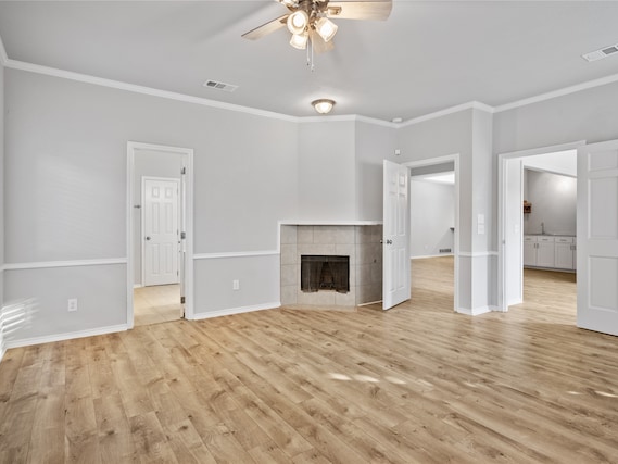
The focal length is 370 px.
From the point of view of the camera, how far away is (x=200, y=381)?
2806mm

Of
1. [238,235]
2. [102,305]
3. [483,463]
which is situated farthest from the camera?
[238,235]

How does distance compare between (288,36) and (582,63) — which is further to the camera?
(582,63)

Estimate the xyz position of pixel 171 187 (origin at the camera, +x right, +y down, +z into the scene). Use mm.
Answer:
(-2792, -898, 7349)

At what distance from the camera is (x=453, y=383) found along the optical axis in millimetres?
2844

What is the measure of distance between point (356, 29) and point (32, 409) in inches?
145

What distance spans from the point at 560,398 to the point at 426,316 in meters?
2.27

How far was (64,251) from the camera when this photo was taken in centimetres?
375

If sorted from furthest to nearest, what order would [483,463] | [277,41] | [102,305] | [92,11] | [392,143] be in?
[392,143], [102,305], [277,41], [92,11], [483,463]

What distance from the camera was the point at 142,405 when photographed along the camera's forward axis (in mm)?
2424

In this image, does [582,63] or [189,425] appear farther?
[582,63]

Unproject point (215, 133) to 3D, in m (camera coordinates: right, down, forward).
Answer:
(-1.23, -1.29, 4.79)

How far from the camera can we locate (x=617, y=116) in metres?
4.15

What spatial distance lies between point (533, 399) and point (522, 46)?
117 inches

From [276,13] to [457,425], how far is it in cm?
312

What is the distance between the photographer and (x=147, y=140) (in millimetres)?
4268

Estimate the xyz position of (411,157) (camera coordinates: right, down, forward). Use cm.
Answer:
(156, -116, 578)

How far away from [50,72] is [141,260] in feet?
13.4

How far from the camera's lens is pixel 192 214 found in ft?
15.0

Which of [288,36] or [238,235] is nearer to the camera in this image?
[288,36]

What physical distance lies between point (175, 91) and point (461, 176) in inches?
152

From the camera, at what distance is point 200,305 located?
4.66 metres

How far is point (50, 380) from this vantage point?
2.79m
